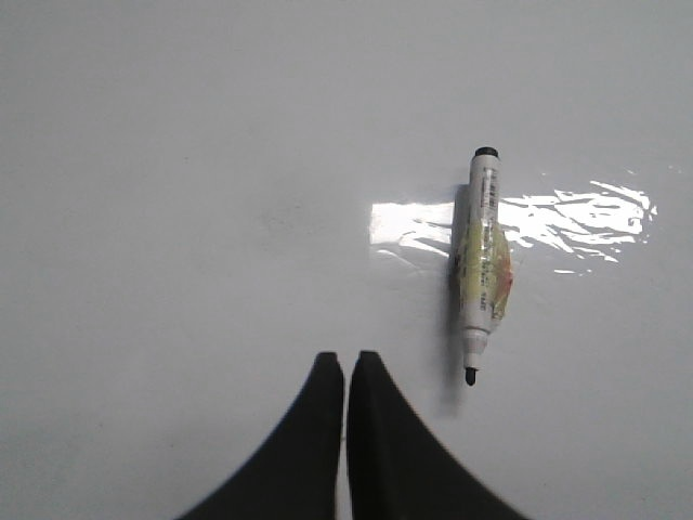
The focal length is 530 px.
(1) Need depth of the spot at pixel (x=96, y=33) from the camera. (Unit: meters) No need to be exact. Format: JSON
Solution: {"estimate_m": 0.35}
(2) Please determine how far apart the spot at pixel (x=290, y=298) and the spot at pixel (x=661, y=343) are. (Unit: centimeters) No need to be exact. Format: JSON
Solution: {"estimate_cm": 19}
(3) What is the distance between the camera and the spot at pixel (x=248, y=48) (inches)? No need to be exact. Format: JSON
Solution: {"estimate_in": 14}
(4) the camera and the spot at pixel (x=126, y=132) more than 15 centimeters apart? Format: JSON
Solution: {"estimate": true}
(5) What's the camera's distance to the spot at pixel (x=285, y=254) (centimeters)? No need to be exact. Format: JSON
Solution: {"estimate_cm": 29}
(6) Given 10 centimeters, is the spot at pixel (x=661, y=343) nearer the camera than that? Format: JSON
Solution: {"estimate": false}
